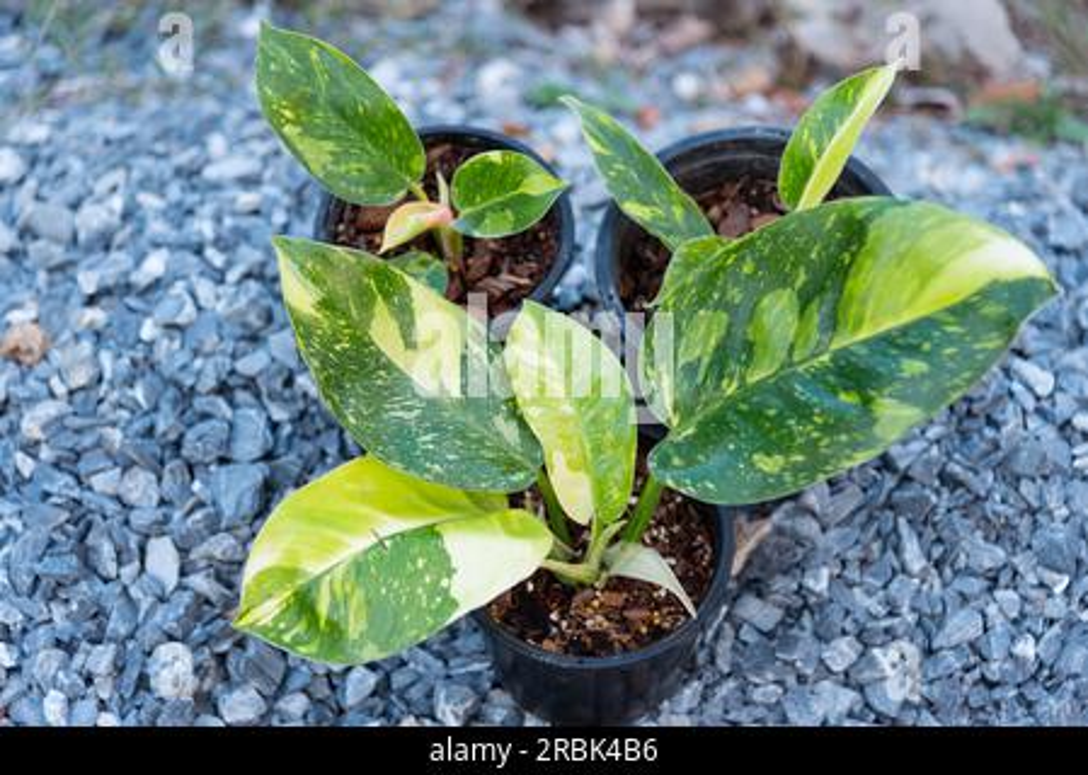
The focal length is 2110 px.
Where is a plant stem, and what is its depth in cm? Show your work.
Location: (553, 509)
Opposite edges: (541, 468), (568, 546)
Size in the image = √((568 − 541)² + (546 − 468)²) = 83 px
True size ≈ 3.4 cm
Depth = focal length × true size ÷ size in the image = 2110 × 3.4 ÷ 83 = 86.4 cm
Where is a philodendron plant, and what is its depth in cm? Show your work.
Location: (563, 405)
Opposite edges: (250, 558), (1006, 238)
Size in the image = √((1006 − 250)² + (558 − 238)²) = 821 px
True size ≈ 31.0 cm
Depth = focal length × true size ÷ size in the image = 2110 × 31.0 ÷ 821 = 79.7 cm
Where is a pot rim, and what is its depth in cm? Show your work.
Location: (655, 645)
Opposite edges: (522, 655), (730, 575)
Size in the image = √((730 − 522)² + (655 − 575)²) = 223 px
True size ≈ 9.2 cm
Depth = focal length × true size ÷ size in the image = 2110 × 9.2 ÷ 223 = 87.0 cm
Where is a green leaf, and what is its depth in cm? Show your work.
Location: (827, 342)
Opposite edges: (653, 454), (1026, 250)
Size in the image = √((1026 − 653)² + (454 − 250)²) = 425 px
True size ≈ 15.4 cm
Depth = focal length × true size ÷ size in the image = 2110 × 15.4 ÷ 425 = 76.5 cm
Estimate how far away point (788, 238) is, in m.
0.77
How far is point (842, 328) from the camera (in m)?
0.76
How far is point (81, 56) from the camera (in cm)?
116.4
